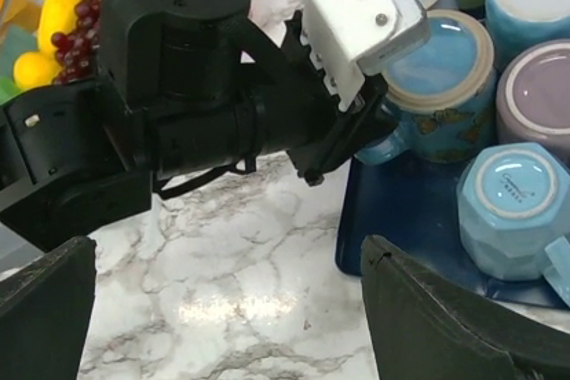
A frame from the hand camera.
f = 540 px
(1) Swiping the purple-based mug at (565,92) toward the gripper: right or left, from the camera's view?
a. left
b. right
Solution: a
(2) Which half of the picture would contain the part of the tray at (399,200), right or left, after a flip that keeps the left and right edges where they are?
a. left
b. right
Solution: b
